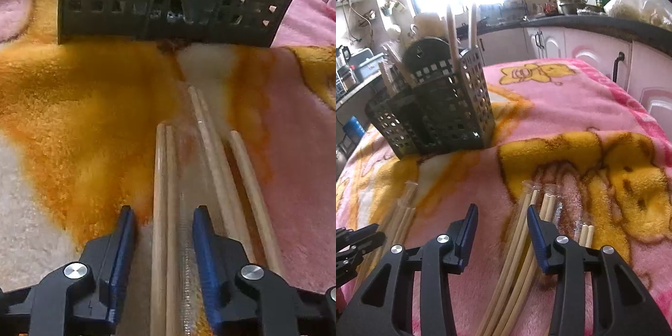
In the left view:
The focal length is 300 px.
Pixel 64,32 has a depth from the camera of 169mm.
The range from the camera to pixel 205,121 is 157mm.
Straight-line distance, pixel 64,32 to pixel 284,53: 173mm.
